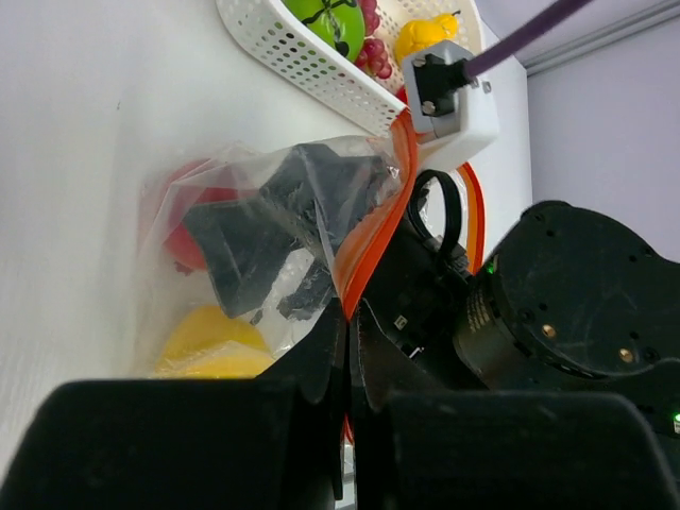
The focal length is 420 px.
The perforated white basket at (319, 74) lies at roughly 37.6 cm from the camera.
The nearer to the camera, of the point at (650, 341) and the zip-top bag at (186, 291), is the point at (650, 341).
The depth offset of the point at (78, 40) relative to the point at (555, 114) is -58.2 cm.
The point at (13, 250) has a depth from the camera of 24.5 cm.
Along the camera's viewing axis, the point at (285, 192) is 18.2 cm out.
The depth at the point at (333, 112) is 44.9 cm.
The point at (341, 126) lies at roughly 45.4 cm from the camera.
